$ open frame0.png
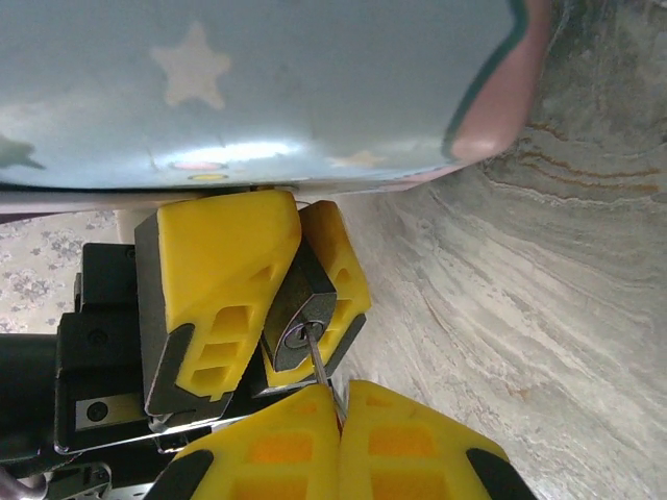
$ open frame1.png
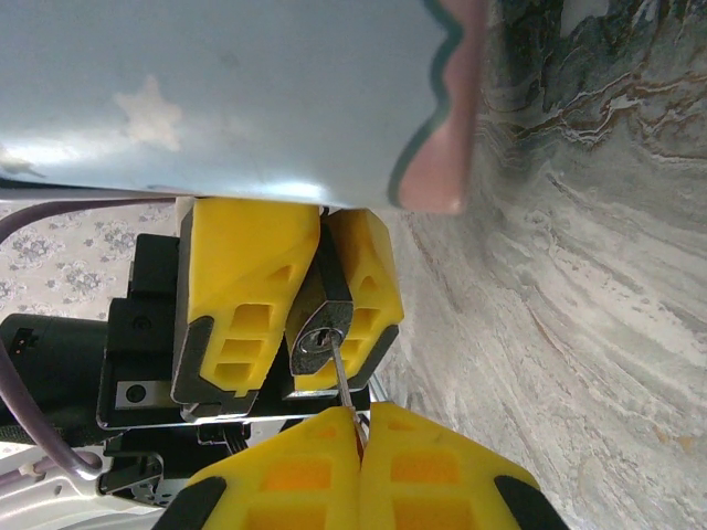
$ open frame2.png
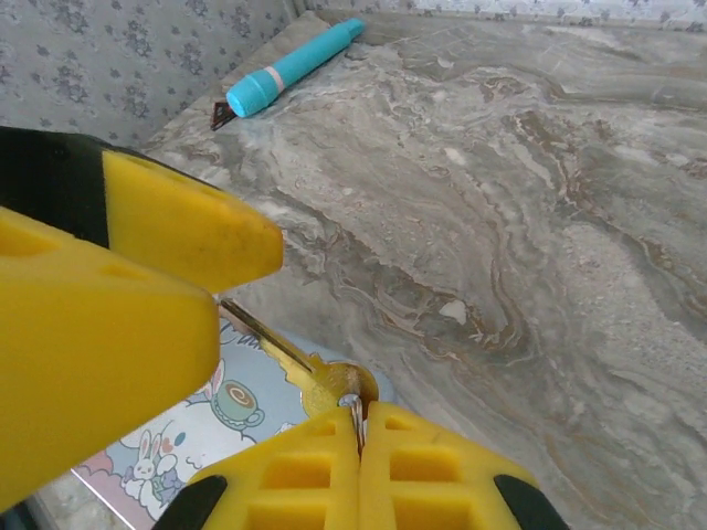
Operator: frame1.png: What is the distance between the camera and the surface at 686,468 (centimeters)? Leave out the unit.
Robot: 10.9
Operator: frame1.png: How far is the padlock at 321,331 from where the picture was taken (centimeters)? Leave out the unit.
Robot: 10.8
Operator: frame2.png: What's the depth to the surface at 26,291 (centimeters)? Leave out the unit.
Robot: 4.8
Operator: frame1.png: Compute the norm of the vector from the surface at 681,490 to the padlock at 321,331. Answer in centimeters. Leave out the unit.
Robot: 10.3
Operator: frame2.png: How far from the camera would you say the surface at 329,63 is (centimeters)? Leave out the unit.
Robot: 61.6
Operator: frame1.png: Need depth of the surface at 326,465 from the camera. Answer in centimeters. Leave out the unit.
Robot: 6.9
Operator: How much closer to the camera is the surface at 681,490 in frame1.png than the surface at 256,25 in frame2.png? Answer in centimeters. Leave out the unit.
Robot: 63.2
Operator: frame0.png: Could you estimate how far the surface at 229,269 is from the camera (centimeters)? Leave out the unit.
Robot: 9.4
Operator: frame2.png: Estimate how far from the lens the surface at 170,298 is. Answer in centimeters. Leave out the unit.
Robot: 6.2
